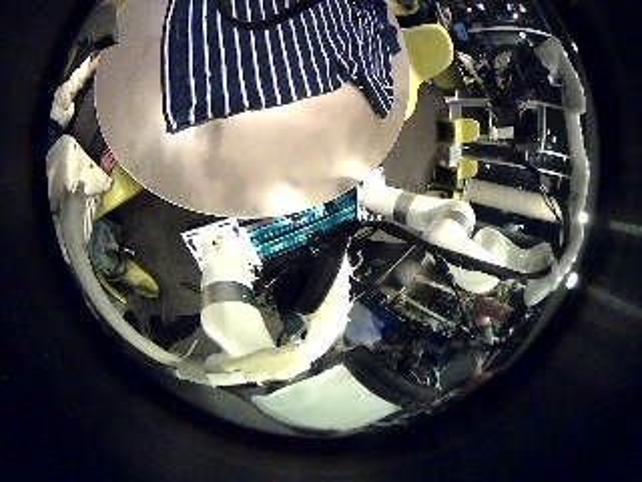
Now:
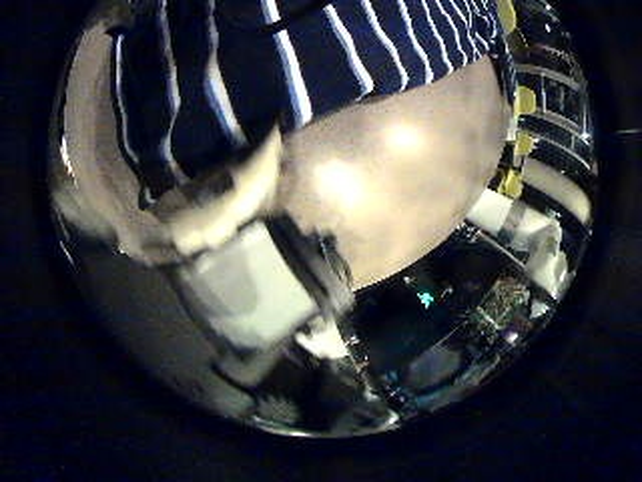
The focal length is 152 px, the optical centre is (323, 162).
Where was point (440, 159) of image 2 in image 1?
[291, 138]
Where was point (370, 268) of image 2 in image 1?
[258, 196]
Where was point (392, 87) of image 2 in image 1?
[258, 106]
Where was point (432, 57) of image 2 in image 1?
[283, 94]
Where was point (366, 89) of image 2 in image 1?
[245, 106]
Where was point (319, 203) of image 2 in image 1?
[230, 143]
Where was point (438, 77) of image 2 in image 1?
[286, 102]
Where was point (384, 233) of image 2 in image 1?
[261, 170]
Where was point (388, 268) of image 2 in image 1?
[272, 204]
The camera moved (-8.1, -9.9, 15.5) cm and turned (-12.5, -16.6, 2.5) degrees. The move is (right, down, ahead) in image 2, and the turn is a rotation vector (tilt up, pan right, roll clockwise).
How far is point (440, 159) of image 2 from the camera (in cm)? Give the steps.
In image 1: (291, 138)
Lens distortion: too large to triangulate
Depth ≈ 10.8 cm
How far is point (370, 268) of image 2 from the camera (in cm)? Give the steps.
In image 1: (258, 196)
Lens distortion: too large to triangulate
Depth ≈ 12.6 cm
